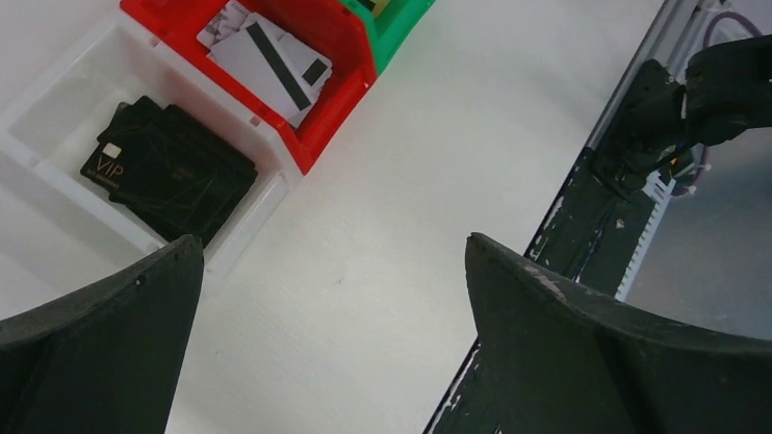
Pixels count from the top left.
Q1. Should the camera swing right or left to bring the white bin at [118, 67] toward the centre of the view?
A1. left

Q2. If an object at the centre and the white bin at [118, 67] were listed from right to left, would the white bin at [118, 67] be listed after or before the centre object?
A2. after

